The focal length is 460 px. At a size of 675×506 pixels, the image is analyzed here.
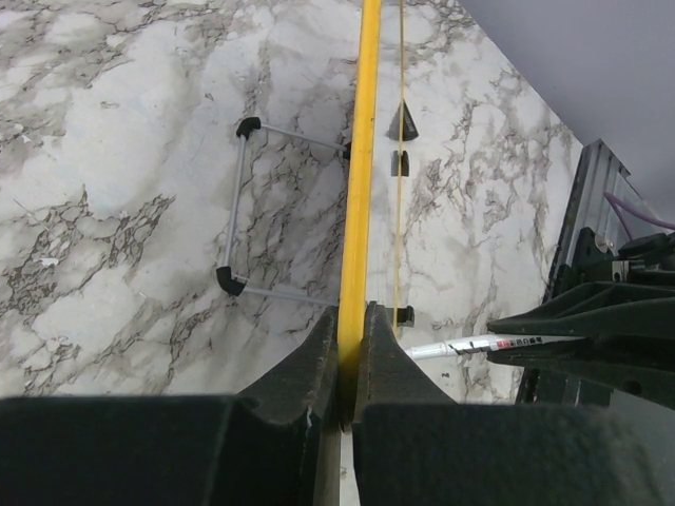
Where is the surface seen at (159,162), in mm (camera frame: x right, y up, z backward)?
(-133, 68, -356)

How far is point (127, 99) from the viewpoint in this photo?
0.360 metres

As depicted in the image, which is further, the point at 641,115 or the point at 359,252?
the point at 641,115

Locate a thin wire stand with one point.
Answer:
[233, 200]

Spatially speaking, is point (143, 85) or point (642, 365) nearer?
point (642, 365)

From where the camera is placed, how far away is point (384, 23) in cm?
56.0

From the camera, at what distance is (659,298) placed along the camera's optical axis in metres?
0.211

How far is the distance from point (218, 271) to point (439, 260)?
231mm

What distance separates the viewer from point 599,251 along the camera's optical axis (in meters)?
0.629

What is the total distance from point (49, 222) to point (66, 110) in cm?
8.6

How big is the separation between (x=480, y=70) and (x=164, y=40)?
43.7 cm

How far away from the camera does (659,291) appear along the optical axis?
0.223 metres

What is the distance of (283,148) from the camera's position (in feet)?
1.371

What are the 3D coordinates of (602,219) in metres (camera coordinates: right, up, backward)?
(0.410, 0.052, -0.671)

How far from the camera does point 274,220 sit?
38.9 centimetres

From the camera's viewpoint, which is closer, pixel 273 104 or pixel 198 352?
pixel 198 352

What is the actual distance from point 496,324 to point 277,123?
0.269 metres

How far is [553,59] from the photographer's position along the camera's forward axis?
0.694 m
